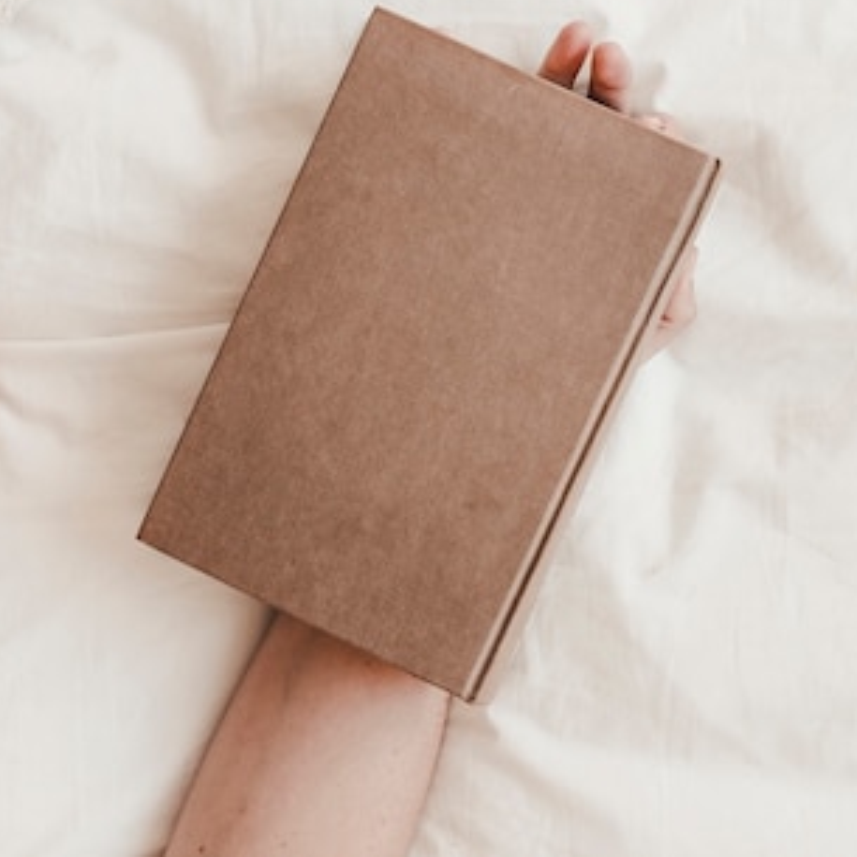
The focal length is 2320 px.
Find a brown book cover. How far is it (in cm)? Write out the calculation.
Pixel: (428, 355)
Opposite edges: (310, 619), (546, 85)
Span in pixels = sqrt((546 - 310)^2 + (619 - 85)^2) = 584 px
Actual span: about 21.0 cm
Distance from the camera = focal length * actual span / span in pixels = 2320 * 21.0 / 584 = 83.4 cm
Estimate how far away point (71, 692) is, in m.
0.91
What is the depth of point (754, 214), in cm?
91.4
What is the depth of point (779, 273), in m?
0.91
